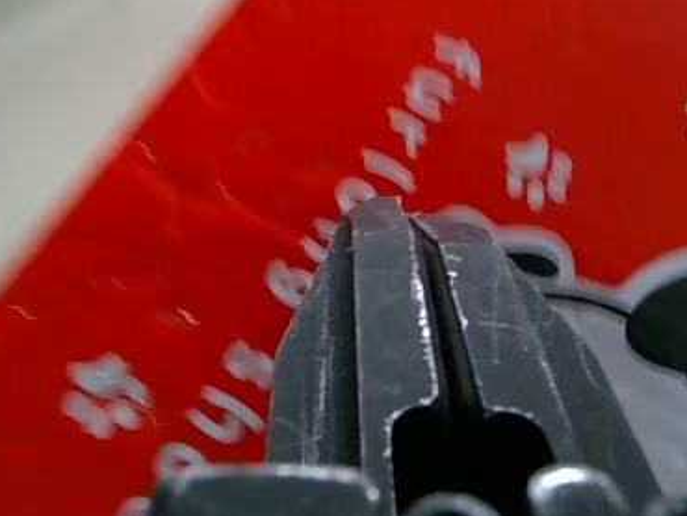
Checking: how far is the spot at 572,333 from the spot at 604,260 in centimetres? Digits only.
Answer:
4.6
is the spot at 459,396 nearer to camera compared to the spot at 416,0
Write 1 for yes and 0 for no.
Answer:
1
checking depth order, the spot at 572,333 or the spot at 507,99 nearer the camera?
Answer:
spot at 572,333
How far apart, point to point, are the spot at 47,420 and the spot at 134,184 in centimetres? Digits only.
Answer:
3.9
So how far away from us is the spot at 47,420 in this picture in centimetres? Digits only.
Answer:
11.2
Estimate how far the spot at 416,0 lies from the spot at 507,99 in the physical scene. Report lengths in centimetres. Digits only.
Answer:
2.6
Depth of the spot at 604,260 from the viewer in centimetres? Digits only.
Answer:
11.4
